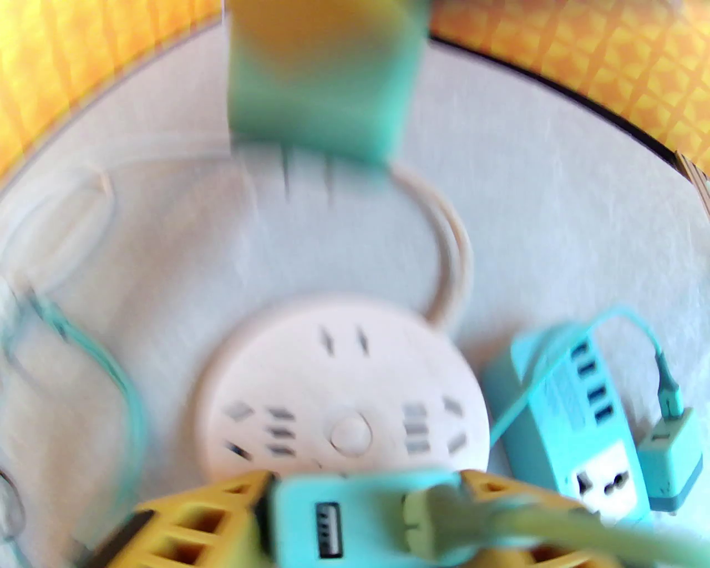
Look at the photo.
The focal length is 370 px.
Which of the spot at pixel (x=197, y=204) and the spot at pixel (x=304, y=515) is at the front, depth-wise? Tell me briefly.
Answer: Closer: the spot at pixel (x=304, y=515)
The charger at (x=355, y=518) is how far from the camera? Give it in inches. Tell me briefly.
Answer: 2.5 inches.
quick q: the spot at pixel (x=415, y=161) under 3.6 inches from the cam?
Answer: no
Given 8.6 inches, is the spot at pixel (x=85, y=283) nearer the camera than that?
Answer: yes
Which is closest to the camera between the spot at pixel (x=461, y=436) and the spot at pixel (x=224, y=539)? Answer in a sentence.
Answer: The nearer one is the spot at pixel (x=224, y=539).
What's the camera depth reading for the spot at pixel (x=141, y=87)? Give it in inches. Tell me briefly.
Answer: 10.2 inches or so.
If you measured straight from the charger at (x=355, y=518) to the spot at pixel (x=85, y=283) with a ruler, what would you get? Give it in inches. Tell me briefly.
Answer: Approximately 7.2 inches.
